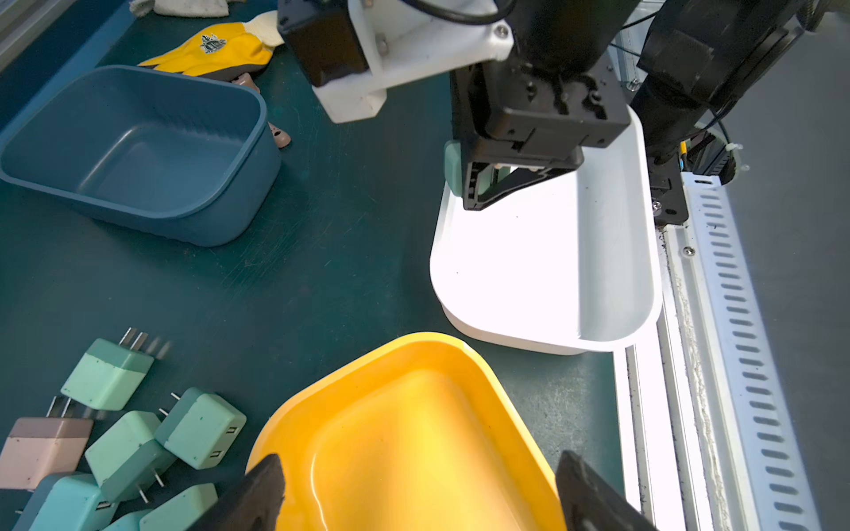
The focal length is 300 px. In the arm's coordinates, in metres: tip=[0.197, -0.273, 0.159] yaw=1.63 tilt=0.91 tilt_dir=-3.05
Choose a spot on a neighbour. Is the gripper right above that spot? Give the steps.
Neighbour: pixel (201, 428)
Spot straight below the gripper: (430, 441)
Gap right in the picture ~ -0.166 m
Gap up in the picture ~ 0.009 m
Picture right, in the arm's axes = (cos(yaw), sin(yaw)) = (cos(1.63), sin(1.63)) = (-0.059, 0.998)
Picture up, in the arm's axes = (-sin(yaw), cos(yaw)) = (-0.998, -0.059)
Move = gap right * picture right + gap up * picture up = -0.166 * (-0.059, 0.998) + 0.009 * (-0.998, -0.059) = (0.001, -0.166) m
Target = tip + move = (0.197, -0.273) + (0.001, -0.166) = (0.198, -0.439) m
Distance to move = sqrt(0.001**2 + (-0.166)**2) = 0.166 m
Lined up (within 0.02 m)? 0.166 >= 0.02, so no
